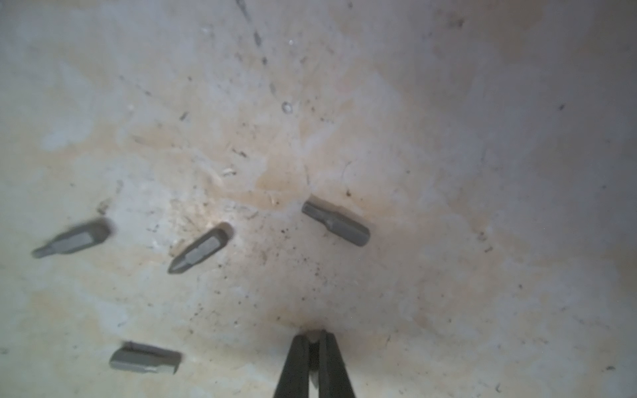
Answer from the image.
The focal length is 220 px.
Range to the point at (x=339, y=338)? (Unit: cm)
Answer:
Maybe 9.3 centimetres.
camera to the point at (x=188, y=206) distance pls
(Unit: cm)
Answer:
Approximately 7.8 centimetres.
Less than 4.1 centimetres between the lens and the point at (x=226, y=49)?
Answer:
Nope.
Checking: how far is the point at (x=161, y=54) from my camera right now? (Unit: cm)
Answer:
It's roughly 6.5 centimetres from the lens.
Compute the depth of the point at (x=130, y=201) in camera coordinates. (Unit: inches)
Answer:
Close to 3.0 inches.
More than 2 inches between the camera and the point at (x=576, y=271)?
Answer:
Yep.
